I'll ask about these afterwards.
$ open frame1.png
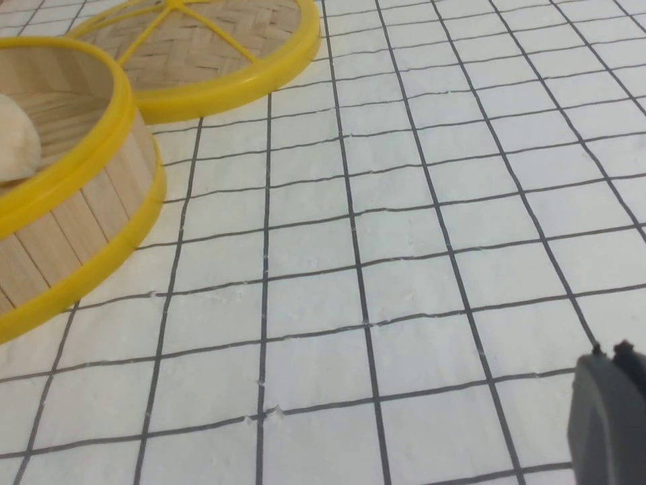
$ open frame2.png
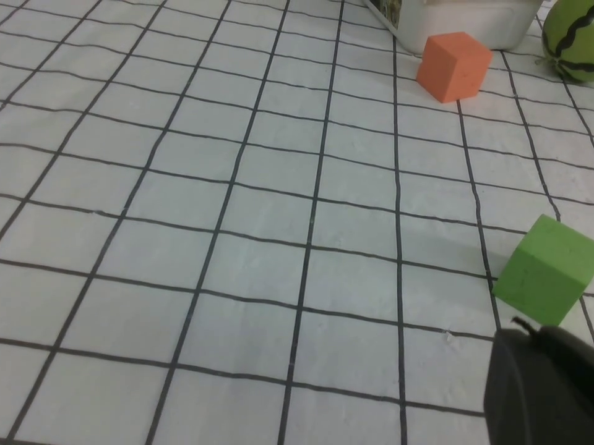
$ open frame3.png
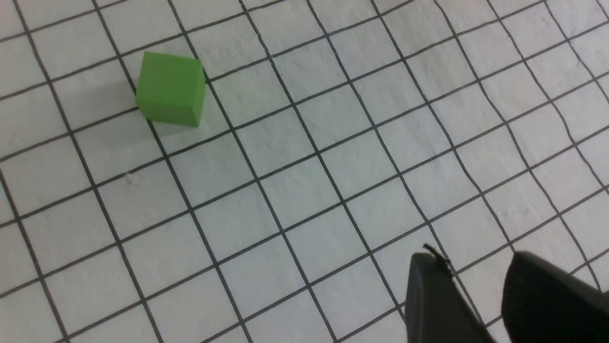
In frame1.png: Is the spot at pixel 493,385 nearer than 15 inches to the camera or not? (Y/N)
Y
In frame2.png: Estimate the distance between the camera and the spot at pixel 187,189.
approx. 12.0 inches
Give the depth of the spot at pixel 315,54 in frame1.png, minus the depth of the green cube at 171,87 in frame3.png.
9.2 inches
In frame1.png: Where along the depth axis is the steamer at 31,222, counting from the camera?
approx. 11.6 inches
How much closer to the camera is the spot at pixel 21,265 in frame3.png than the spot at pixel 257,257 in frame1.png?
2.7 inches
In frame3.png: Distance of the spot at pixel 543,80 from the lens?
approx. 14.4 inches
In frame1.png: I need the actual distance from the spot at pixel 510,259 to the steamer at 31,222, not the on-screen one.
approx. 9.0 inches
